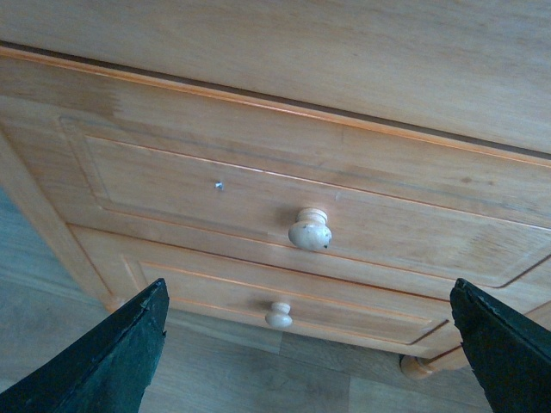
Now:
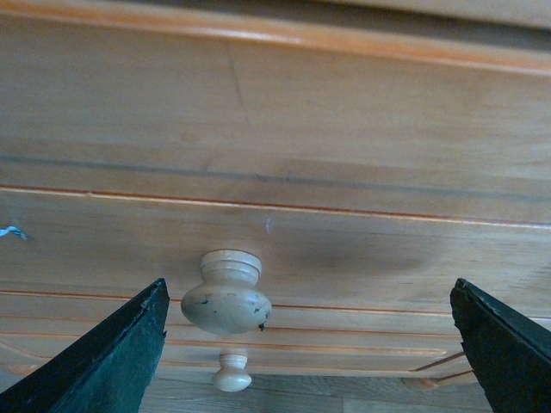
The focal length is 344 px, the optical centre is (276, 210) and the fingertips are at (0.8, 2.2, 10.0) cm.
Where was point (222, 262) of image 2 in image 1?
[309, 213]
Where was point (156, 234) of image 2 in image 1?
[284, 194]
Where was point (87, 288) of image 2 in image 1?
[223, 227]
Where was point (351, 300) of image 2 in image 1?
[369, 253]
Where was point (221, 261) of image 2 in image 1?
[309, 212]
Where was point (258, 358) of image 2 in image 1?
[297, 309]
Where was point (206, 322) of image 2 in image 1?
[302, 236]
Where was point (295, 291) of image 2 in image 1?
[339, 241]
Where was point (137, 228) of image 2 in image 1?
[276, 190]
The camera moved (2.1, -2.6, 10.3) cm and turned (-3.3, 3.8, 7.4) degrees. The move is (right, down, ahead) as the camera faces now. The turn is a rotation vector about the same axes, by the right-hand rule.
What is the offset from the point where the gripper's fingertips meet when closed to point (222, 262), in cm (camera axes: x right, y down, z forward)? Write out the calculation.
Match in image 1: (309, 213)
Lens distortion: small
Corrected for the turn = (309, 213) rotated by (3.3, -3.8, -7.4) degrees = (285, 190)
Parallax in y = 190 − 262 = -72 px
Pixels from centre = 190 − 210 = -20 px
Depth = (focal length × move down − pixels from centre × move ahead) / parallax = (344 × (-2.6) − (-20) × 10.3) / (-72) = (-894.4 − (-206)) / (-72) = -688.4 / (-72) = 9.6 cm
Right of the camera = (x − centre x) × depth / focal length = (222 − 276) × 9.6 / 344 = -1.5 cm
Down from the camera = (y − centre y) × depth / focal length = (262 − 210) × 9.6 / 344 = 1.5 cm
Offset = (right, down, depth) − fingertips = (-1.5, 1.5, 9.6) − (0.8, 2.2, 10.0) = (-2.3, -0.7, -0.4) cm
Is that point where the fingertips would close? maybe
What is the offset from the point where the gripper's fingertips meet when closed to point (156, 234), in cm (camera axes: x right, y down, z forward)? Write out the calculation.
Match in image 1: (284, 194)
Lens distortion: small
Corrected for the turn = (284, 194) rotated by (3.3, -3.8, -7.4) degrees = (258, 175)
Parallax in x = 258 − 156 = 102 px
Pixels from centre = 258 − 276 = -18 px
Depth = (focal length × move right − pixels from centre × move ahead) / parallax = (344 × 2.1 − (-18) × 10.3) / 102 = (722.4 − (-185.4)) / 102 = 907.8 / 102 = 8.9 cm
Right of the camera = (x − centre x) × depth / focal length = (156 − 276) × 8.9 / 344 = -3.1 cm
Down from the camera = (y − centre y) × depth / focal length = (234 − 210) × 8.9 / 344 = 0.6 cm
Offset = (right, down, depth) − fingertips = (-3.1, 0.6, 8.9) − (0.8, 2.2, 10.0) = (-3.9, -1.6, -1.1) cm
Is that point where the fingertips would close? no
